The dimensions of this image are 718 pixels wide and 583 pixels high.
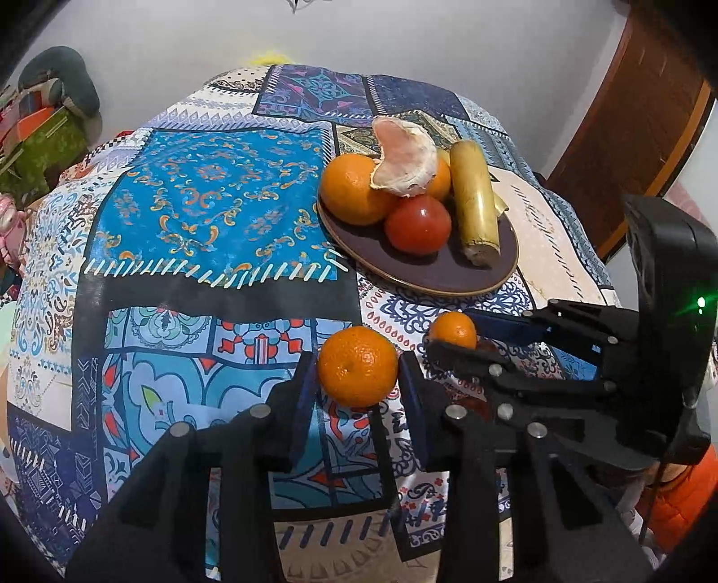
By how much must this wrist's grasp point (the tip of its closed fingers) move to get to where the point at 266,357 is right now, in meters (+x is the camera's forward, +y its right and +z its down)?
(0.022, -0.054, 0.005)

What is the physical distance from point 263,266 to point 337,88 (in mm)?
441

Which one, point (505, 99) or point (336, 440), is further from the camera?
point (505, 99)

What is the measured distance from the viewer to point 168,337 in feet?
0.439

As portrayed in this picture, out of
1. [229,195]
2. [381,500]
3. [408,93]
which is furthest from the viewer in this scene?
[408,93]

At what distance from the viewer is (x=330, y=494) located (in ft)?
0.368

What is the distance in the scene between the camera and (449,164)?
0.242 m

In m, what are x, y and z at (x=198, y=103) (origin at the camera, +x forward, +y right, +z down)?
(0.289, -0.241, -0.278)

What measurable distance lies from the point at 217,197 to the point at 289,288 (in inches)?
4.55

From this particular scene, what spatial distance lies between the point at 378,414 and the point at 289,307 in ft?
0.278

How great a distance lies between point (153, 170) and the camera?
0.184 meters

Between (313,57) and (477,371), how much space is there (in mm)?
1334

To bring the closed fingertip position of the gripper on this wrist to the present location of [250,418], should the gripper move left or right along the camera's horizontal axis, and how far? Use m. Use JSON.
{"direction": "left", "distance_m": 0.032}

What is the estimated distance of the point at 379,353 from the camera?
0.112 m

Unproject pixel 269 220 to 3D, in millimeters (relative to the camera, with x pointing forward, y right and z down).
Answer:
(210, -73, -56)

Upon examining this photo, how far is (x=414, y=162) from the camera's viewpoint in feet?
0.600

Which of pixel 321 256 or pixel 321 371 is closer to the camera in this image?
pixel 321 371

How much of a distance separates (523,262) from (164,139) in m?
0.460

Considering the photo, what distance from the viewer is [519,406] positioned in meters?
0.098

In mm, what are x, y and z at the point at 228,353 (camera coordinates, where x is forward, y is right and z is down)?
(146, -77, 38)

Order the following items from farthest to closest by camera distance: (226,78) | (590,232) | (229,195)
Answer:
(590,232), (226,78), (229,195)

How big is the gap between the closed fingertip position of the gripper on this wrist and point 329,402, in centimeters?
3.7

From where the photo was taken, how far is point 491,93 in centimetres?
115.8

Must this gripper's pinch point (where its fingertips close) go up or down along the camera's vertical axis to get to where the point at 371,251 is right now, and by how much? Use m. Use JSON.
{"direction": "up", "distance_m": 0.064}

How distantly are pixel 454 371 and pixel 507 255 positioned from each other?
14.2cm

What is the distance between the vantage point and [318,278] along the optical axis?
0.185m
